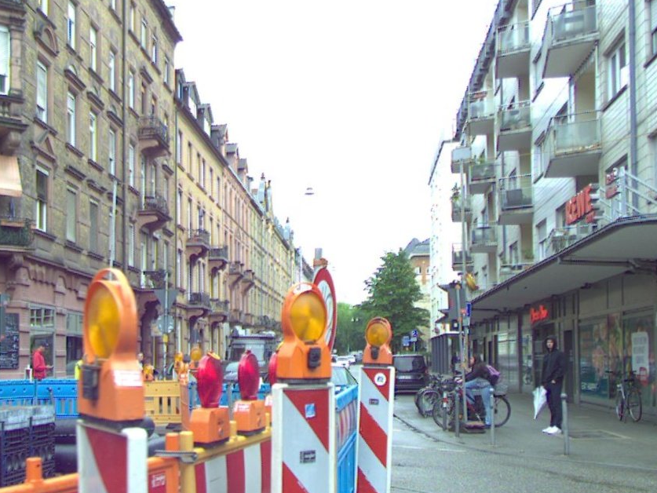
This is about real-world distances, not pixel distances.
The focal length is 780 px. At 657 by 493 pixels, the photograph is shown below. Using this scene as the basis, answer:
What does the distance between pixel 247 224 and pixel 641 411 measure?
53.7 m

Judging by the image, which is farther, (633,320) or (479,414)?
(633,320)

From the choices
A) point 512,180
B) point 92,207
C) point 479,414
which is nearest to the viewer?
point 479,414

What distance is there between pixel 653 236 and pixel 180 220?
3195 centimetres

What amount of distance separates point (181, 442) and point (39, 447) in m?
7.30

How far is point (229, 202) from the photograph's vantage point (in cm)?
6142

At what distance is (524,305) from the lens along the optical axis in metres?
33.8

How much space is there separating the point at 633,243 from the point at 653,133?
2605 millimetres

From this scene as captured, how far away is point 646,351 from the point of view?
19.4 metres

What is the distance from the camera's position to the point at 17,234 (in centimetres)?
2136

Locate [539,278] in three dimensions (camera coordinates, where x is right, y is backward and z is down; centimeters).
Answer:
(572, -2366, 93)

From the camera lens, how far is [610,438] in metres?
14.7

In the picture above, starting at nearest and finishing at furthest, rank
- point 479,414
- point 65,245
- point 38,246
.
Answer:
1. point 479,414
2. point 38,246
3. point 65,245

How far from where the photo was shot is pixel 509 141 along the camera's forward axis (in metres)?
31.3

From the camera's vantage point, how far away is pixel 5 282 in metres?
21.6

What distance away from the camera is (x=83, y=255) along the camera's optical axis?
2788 cm

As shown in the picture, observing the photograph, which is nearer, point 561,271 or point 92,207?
point 561,271

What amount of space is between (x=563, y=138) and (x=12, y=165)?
654 inches

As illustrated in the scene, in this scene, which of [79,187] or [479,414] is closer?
[479,414]

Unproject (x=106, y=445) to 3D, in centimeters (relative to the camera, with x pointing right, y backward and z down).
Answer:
(-203, -682, 175)

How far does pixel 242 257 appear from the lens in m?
67.0

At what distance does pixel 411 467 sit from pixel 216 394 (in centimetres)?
811

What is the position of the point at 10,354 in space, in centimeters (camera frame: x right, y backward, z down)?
(-930, -2147, 298)
